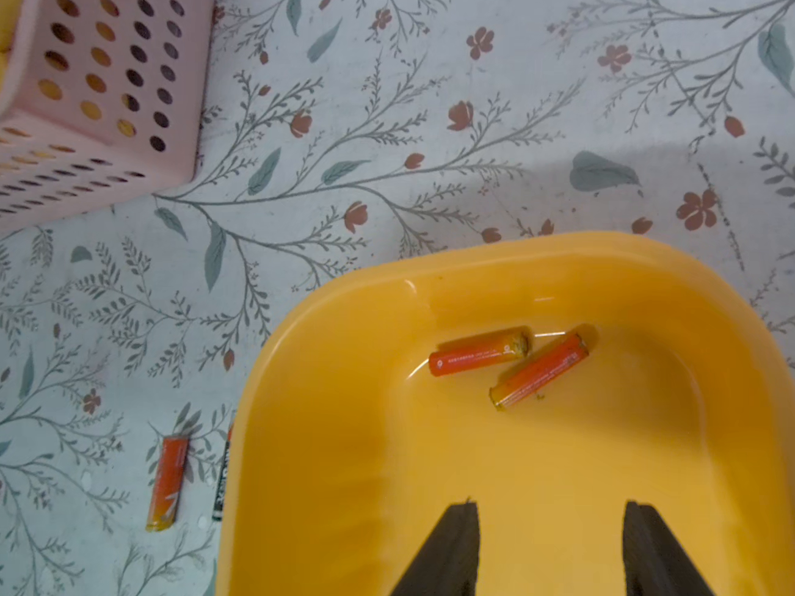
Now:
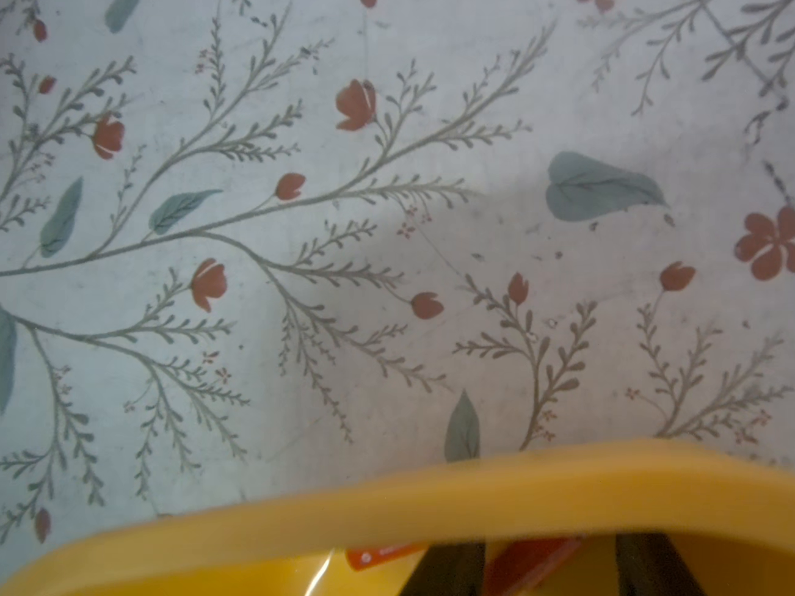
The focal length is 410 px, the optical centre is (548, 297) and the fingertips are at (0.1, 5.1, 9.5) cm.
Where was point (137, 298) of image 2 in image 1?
[308, 222]
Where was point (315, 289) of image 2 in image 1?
[423, 222]
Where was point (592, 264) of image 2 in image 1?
[593, 216]
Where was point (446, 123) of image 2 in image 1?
[514, 130]
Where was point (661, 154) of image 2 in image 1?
[639, 156]
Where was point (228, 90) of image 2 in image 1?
[381, 101]
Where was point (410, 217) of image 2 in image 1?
[486, 183]
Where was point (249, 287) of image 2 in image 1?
[381, 219]
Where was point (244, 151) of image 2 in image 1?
[387, 138]
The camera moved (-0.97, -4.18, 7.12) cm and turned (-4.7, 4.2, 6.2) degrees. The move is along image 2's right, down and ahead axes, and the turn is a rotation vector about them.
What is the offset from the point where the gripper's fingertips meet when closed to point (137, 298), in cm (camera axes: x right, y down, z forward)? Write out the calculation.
Same point in image 1: (308, 222)
Lens distortion: small
Without the rotation = (308, 222) rotated by (4.7, -4.2, -6.2) degrees = (252, 212)
Disparity in x = 252 - 137 = 115 px
Pixels from centre = 252 - 548 = -296 px
Depth = (focal length * move right - pixels from centre * move ahead) / disparity = (410 * (-0.97) - (-296) * 7.12) / 115 = (-397.7 - (-2107.52)) / 115 = 1709.82 / 115 = 14.9 cm
Right of the camera = (x - centre x) * depth / focal length = (137 - 548) * 14.9 / 410 = -14.9 cm
Down from the camera = (y - centre y) * depth / focal length = (298 - 297) * 14.9 / 410 = 0.0 cm
Offset = (right, down, depth) - fingertips = (-14.9, 0.0, 14.9) - (0.1, 5.1, 9.5) = (-15.0, -5.1, 5.4) cm
Between the fingers? no
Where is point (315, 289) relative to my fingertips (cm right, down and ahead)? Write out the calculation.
Same point in image 1: (423, 222)
Lens distortion: small, but non-square pixels can throw off triangulation
Depth by eye: about 12.9 cm
Right of the camera = (x - centre x) * depth / focal length = (315 - 548) * 12.9 / 410 = -7.3 cm
Down from the camera = (y - centre y) * depth / focal length = (289 - 297) * 12.9 / 410 = -0.3 cm
Offset = (right, down, depth) - fingertips = (-7.3, -0.3, 12.9) - (0.1, 5.1, 9.5) = (-7.4, -5.4, 3.4) cm
Between the fingers? no
